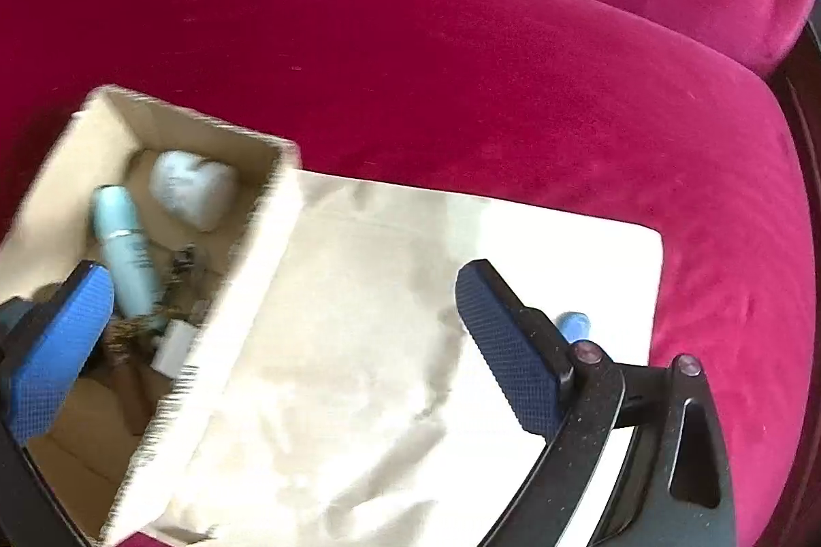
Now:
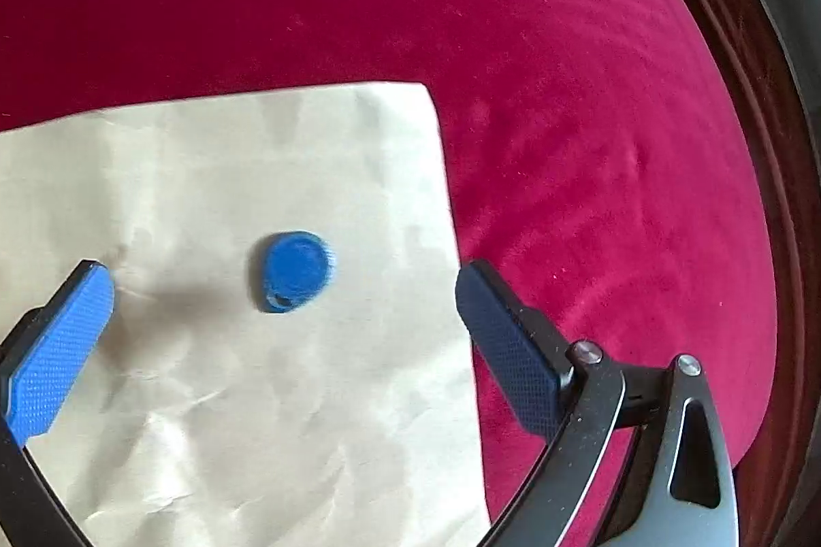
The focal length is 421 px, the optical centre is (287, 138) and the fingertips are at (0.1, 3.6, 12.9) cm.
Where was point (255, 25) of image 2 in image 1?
[569, 157]
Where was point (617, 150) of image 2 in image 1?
[738, 300]
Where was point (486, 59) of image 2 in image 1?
[687, 220]
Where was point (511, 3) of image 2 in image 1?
[708, 181]
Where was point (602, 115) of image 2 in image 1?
[737, 273]
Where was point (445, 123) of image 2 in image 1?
[663, 261]
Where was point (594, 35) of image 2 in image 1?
[747, 213]
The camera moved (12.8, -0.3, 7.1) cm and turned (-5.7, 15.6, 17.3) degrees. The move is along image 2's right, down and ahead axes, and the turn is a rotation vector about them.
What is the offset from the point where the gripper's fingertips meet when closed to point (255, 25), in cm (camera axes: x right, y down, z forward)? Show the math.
Match in image 1: (569, 157)
Lens distortion: too large to triangulate
Estimated depth: about 20.6 cm
Right of the camera: about -1.6 cm
Down from the camera: about -5.7 cm
From the fingertips = (right, down, depth) - fingertips = (-1.6, -5.7, 20.6) - (0.1, 3.6, 12.9) = (-1.7, -9.3, 7.7) cm
Between the fingers? no
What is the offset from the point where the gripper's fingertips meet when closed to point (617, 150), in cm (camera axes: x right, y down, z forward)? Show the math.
Match in image 1: (738, 300)
Lens distortion: too large to triangulate
Estimated depth: about 17.9 cm
Right of the camera: about 18.1 cm
Down from the camera: about 0.7 cm
From the fingertips = (right, down, depth) - fingertips = (18.1, 0.7, 17.9) - (0.1, 3.6, 12.9) = (18.0, -2.9, 5.0) cm
Between the fingers? no
